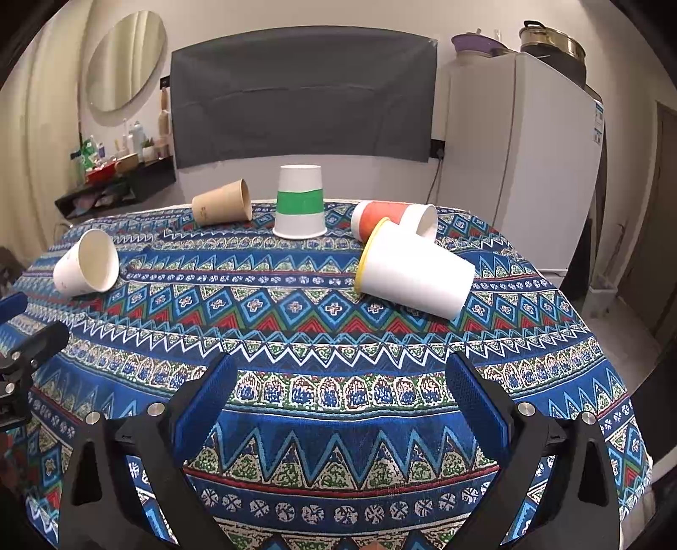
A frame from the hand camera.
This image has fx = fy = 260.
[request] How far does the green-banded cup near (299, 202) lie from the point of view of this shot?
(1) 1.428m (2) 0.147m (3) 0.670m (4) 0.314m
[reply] (4) 0.314m
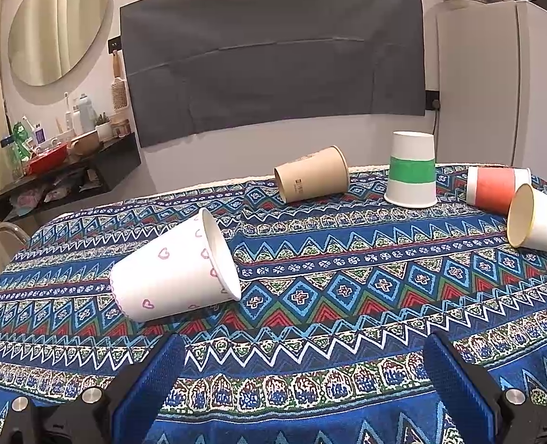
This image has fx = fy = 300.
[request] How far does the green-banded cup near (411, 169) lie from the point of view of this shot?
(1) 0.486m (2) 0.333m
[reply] (2) 0.333m
